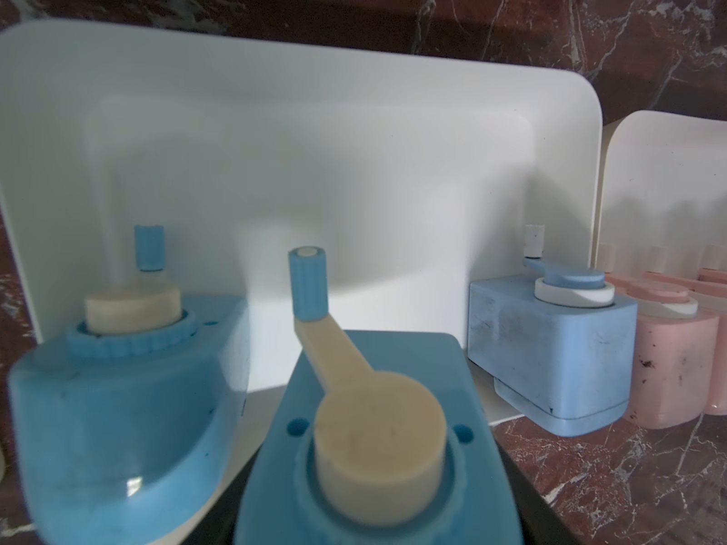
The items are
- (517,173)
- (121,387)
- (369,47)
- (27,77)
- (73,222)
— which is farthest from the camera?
(517,173)

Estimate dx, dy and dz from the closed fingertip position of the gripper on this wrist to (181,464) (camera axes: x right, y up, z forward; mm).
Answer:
(-61, -5, 2)

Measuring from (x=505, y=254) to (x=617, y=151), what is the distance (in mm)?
118

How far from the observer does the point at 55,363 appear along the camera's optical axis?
9.0 centimetres

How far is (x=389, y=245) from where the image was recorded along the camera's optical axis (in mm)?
187

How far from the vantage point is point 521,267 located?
216 millimetres

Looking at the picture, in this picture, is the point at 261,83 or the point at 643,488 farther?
the point at 643,488

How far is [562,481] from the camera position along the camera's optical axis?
273mm

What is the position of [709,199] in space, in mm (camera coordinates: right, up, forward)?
(309, 61, 256)

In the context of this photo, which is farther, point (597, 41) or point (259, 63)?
point (597, 41)

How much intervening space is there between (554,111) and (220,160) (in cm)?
18.7

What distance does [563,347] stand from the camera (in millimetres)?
139

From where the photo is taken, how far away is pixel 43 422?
0.278ft

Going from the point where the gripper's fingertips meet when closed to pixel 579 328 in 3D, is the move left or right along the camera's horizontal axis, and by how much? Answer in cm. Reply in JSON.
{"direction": "right", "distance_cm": 9.5}

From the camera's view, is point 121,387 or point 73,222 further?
point 73,222

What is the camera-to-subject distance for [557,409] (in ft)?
0.471

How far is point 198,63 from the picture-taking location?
0.418ft

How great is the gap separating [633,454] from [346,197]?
374mm

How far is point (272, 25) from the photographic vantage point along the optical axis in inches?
6.10

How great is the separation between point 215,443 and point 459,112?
0.642 feet

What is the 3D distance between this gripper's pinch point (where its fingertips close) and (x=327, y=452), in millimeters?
44

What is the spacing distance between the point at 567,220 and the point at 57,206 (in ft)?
0.832

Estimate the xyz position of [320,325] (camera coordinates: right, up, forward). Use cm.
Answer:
(-1.3, -1.5, 9.3)

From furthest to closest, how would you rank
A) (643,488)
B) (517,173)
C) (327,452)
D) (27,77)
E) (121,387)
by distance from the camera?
(643,488)
(517,173)
(27,77)
(121,387)
(327,452)

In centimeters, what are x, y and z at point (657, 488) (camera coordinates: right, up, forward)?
(32.0, -21.9, 31.6)

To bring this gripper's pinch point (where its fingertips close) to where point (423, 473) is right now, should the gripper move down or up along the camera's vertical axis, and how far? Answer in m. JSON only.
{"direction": "up", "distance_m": 0.017}

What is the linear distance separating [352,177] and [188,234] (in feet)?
0.294
